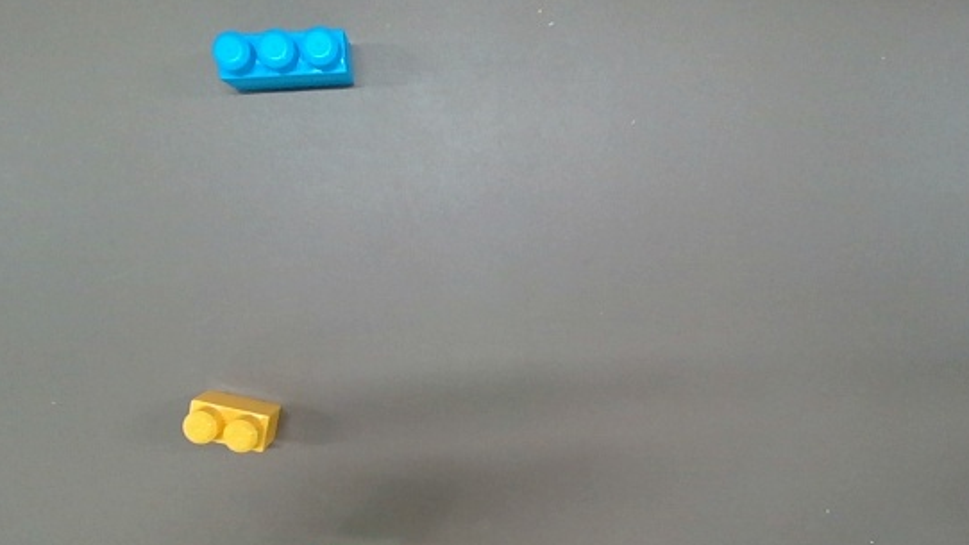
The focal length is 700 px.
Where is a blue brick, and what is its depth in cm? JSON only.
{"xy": [278, 59], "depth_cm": 50.2}
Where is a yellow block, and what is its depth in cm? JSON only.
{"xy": [238, 422], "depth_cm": 53.6}
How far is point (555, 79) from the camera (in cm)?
55.9
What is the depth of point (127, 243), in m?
0.56
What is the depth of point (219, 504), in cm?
59.6
